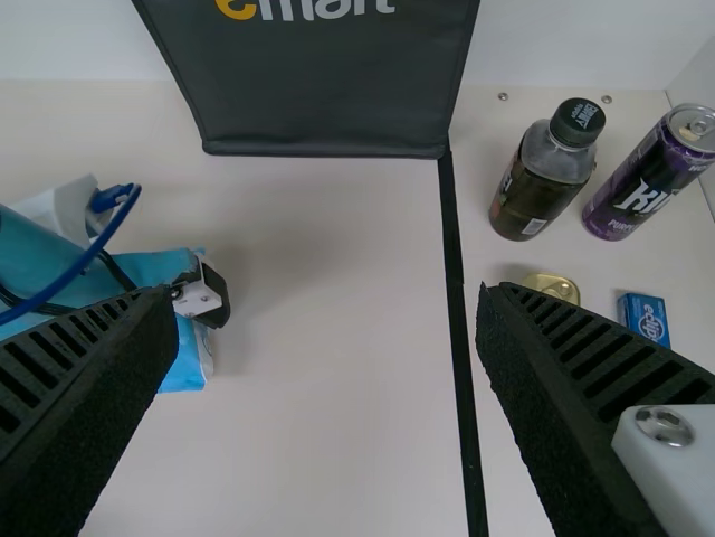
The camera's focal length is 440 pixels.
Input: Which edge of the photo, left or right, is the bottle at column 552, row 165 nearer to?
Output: right
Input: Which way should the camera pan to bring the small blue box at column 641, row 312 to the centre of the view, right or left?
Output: right
